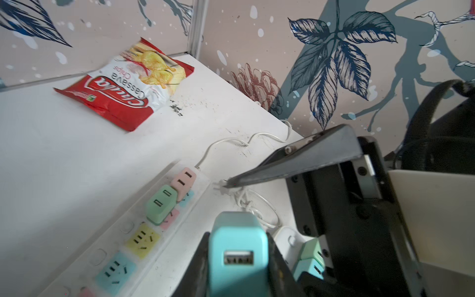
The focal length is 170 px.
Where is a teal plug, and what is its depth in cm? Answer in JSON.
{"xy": [238, 252], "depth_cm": 7.0}
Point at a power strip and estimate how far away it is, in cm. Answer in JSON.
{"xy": [107, 271], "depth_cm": 21.1}
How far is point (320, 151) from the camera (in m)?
0.095
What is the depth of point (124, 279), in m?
0.212
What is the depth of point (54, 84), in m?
0.387
